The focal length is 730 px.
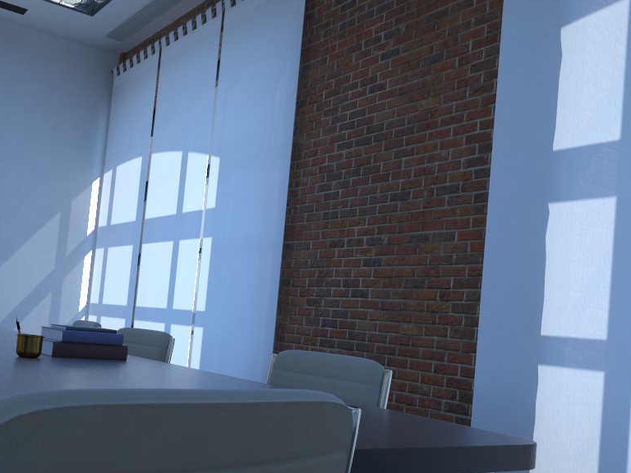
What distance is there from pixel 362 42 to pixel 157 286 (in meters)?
3.10

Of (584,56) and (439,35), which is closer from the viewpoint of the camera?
(584,56)

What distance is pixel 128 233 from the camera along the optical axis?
7484mm

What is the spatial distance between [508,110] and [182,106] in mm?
3848

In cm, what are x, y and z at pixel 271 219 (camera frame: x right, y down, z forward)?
(-32, -12, 536)

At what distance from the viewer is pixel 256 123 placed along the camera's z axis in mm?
5727

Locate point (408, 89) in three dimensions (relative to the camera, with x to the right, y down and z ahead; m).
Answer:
(0.56, -0.89, 4.50)

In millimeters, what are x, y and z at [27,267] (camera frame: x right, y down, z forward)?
(-3142, 334, 7824)

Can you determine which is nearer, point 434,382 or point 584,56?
point 584,56

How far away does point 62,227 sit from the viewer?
8077mm

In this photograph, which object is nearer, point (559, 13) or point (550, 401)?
point (550, 401)

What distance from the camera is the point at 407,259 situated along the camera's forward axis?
428cm

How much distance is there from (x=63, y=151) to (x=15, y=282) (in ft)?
5.11

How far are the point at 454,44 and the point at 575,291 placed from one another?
1.68 m

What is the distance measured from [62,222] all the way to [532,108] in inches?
233

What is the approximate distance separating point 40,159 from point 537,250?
242 inches

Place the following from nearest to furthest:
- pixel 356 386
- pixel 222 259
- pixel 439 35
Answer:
pixel 356 386
pixel 439 35
pixel 222 259

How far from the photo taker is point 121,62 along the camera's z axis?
854cm

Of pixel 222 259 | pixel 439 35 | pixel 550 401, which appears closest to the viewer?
pixel 550 401

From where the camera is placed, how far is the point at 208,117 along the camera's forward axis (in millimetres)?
6405

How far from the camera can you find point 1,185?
7705 mm

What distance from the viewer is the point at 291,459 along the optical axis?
2.71 feet

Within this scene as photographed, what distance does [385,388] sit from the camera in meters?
2.13
